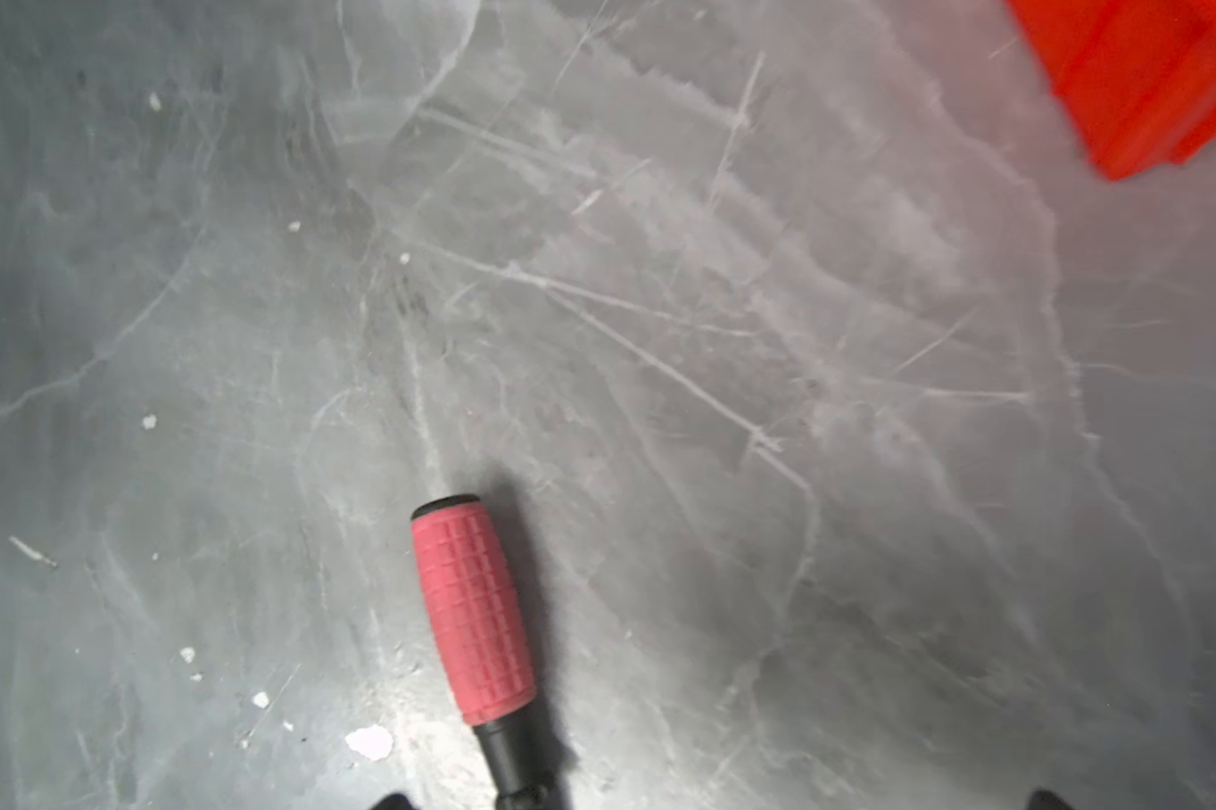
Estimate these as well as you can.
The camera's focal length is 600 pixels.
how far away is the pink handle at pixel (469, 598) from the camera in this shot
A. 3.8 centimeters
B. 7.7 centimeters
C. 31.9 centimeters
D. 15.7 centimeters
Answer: D
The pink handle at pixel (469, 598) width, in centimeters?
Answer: 2.3 centimeters
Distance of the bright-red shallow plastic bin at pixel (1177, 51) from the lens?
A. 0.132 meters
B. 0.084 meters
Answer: A
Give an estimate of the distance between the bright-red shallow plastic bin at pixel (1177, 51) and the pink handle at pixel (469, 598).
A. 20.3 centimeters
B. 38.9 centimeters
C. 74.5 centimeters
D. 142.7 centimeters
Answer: A
